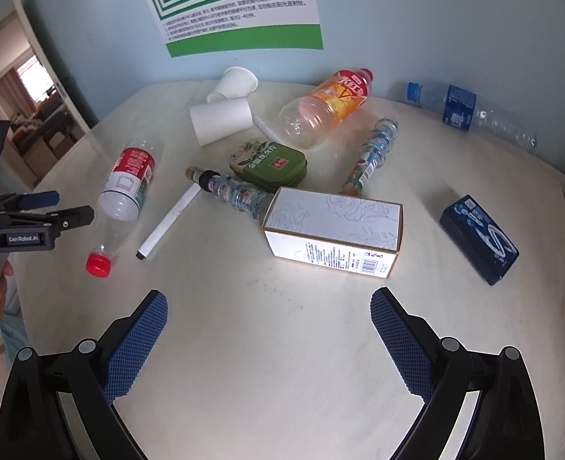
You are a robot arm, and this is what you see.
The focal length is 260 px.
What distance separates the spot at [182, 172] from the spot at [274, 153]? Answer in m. Around 0.150 m.
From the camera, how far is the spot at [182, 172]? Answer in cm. I'd estimate 35.4 cm.
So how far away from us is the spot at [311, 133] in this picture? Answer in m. 0.301 m, roughly.
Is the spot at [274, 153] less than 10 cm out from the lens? No.
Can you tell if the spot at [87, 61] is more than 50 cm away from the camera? Yes.
